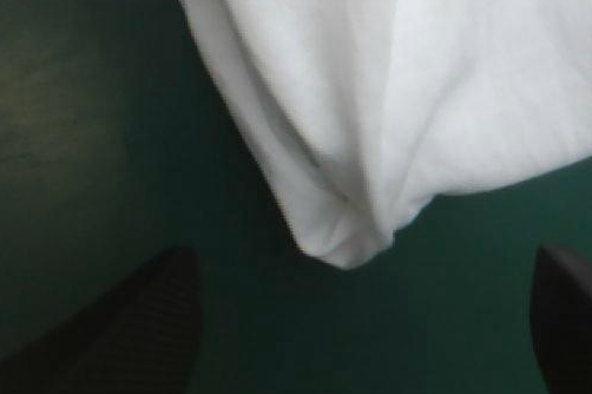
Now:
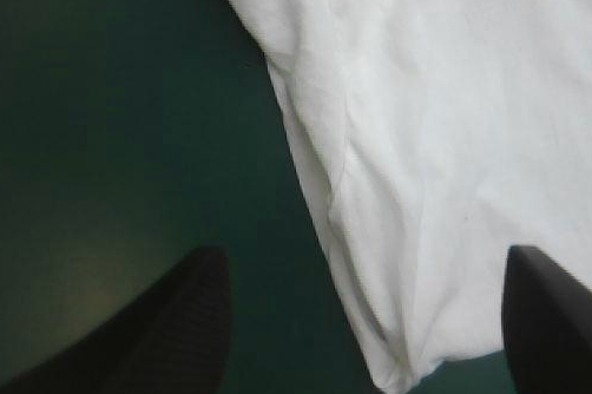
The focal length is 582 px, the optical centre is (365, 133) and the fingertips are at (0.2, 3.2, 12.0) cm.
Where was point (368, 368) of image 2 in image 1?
[285, 215]
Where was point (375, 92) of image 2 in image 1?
out of view
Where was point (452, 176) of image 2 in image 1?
out of view
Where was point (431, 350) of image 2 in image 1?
[414, 184]
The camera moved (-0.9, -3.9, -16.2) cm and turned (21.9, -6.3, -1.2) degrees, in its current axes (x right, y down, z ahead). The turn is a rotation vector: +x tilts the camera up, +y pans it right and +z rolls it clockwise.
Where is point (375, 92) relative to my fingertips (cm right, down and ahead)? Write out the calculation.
Same point in image 1: out of view, so can't triangulate
Depth by eye ~ 30.0 cm
Right of the camera = (x - centre x) * depth / focal length = (375 - 365) * 30.0 / 582 = 0.5 cm
Down from the camera = (y - centre y) * depth / focal length = (92 - 133) * 30.0 / 582 = -2.1 cm
From the fingertips = (right, down, depth) - fingertips = (0.5, -2.1, 30.0) - (0.2, 3.2, 12.0) = (0.3, -5.3, 18.0) cm
If I closed now, would that point be between the fingertips? no
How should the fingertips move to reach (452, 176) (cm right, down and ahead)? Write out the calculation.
Same point in image 1: out of view, so can't triangulate
Depth by eye ~ 29.9 cm
Right of the camera = (x - centre x) * depth / focal length = (452 - 365) * 29.9 / 582 = 4.5 cm
Down from the camera = (y - centre y) * depth / focal length = (176 - 133) * 29.9 / 582 = 2.2 cm
From the fingertips = (right, down, depth) - fingertips = (4.5, 2.2, 29.9) - (0.2, 3.2, 12.0) = (4.3, -1.0, 17.9) cm
If I closed now, would that point be between the fingertips? no
